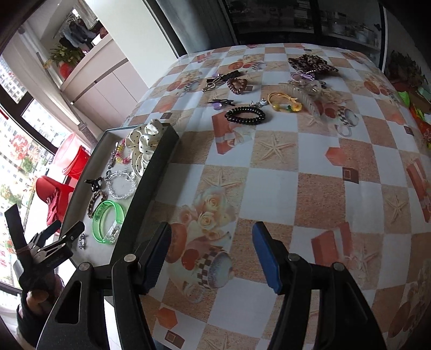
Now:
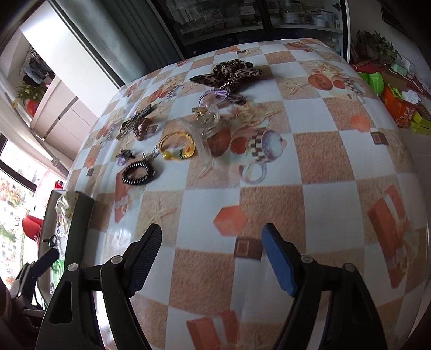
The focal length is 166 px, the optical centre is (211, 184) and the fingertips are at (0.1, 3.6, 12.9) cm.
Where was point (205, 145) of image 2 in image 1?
[314, 105]
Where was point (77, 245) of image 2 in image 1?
[153, 177]
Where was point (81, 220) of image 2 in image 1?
[163, 153]
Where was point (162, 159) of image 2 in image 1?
[271, 109]
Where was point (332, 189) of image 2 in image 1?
[387, 150]
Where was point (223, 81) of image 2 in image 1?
[309, 68]
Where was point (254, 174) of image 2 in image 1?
[344, 131]
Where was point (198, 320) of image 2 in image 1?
[321, 235]
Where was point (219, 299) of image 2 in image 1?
[337, 212]
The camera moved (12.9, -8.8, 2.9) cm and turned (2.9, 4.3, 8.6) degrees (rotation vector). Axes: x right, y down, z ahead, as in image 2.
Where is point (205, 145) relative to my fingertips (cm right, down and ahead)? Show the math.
Match in image 1: (314, 105)
Lens distortion: too large to triangulate
Estimated depth ≈ 18.4 cm
Right of the camera = (x - centre x) × depth / focal length = (205 - 211) × 18.4 / 166 = -0.7 cm
Down from the camera = (y - centre y) × depth / focal length = (145 - 184) × 18.4 / 166 = -4.3 cm
Offset = (right, down, depth) - fingertips = (-0.7, -4.3, 18.4) - (0.1, 3.6, 12.9) = (-0.8, -7.9, 5.5) cm
Between the fingers? no
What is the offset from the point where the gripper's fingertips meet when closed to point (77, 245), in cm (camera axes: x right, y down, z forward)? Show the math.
Match in image 1: (153, 177)
Lens distortion: too large to triangulate
Estimated depth ≈ 20.3 cm
Right of the camera ≈ -23.2 cm
Down from the camera ≈ 10.6 cm
Offset = (right, down, depth) - fingertips = (-23.2, 10.6, 20.3) - (0.1, 3.6, 12.9) = (-23.3, 7.0, 7.4) cm
Between the fingers? no
